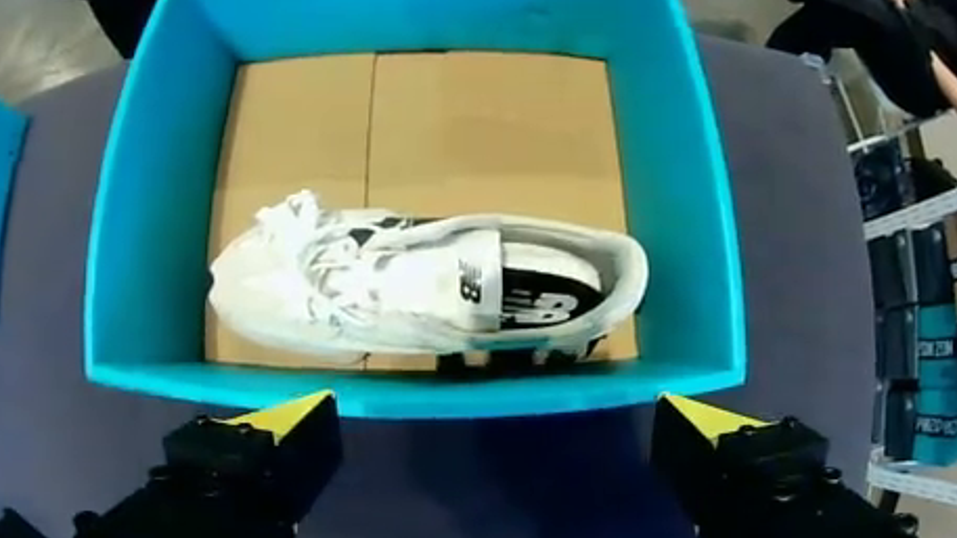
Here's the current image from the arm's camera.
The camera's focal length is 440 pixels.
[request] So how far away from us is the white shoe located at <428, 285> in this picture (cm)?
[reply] About 22.6 cm.
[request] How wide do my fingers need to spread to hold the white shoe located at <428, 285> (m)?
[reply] Probably around 0.074 m.
